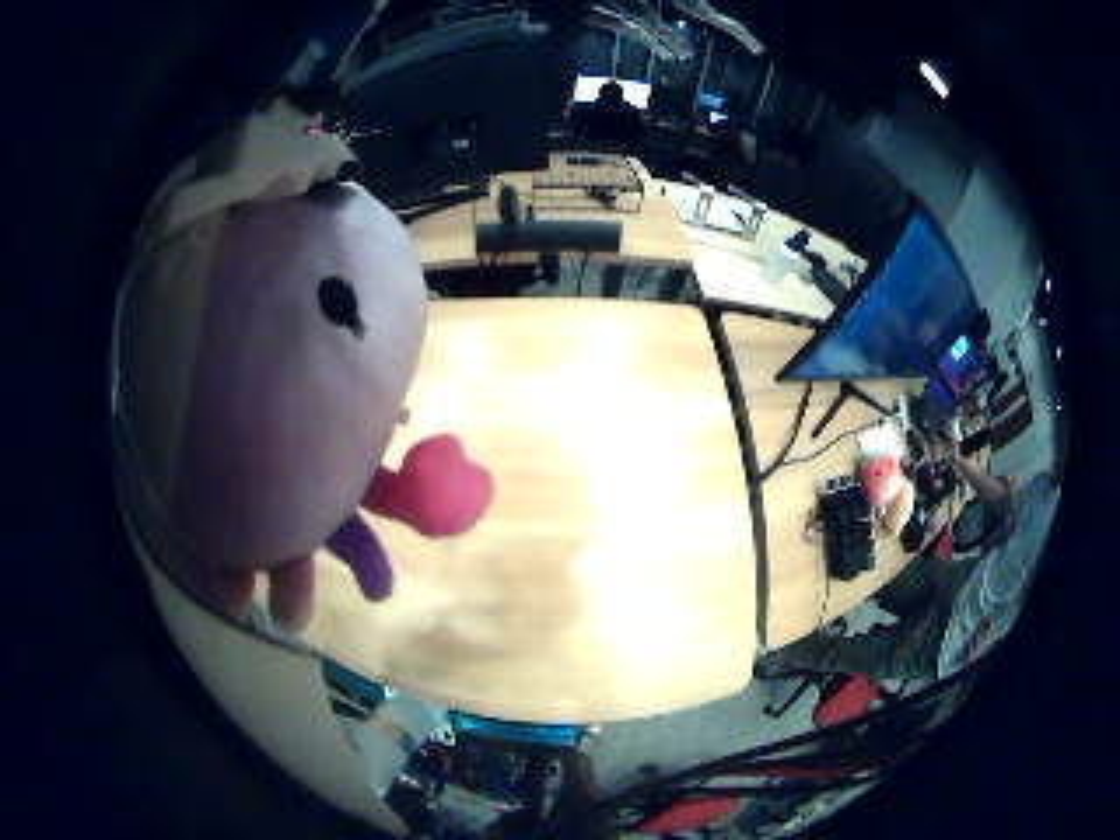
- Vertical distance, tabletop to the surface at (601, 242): 3.6 in.
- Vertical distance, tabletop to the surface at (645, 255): 2.6 in.
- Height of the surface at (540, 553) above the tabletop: 0.0 in.
